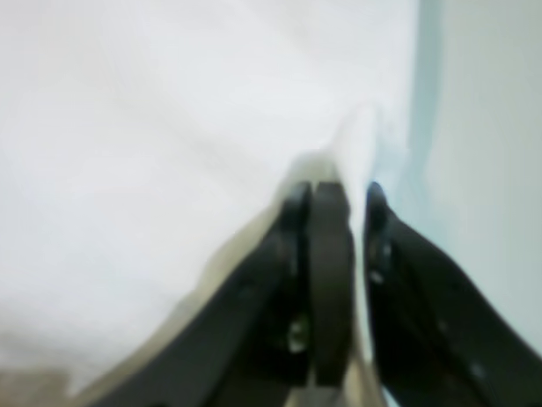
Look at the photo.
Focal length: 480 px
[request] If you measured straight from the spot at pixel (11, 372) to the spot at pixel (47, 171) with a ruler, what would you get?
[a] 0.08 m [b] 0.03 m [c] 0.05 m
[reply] c
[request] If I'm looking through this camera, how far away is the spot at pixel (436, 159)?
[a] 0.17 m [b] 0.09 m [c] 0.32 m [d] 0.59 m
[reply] a
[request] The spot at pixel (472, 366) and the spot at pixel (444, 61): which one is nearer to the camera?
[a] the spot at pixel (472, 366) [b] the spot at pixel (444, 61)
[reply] a
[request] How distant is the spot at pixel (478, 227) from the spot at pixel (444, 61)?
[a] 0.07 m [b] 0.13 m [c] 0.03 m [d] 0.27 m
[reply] a
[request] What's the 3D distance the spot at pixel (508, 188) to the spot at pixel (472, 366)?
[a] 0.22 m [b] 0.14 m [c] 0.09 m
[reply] b
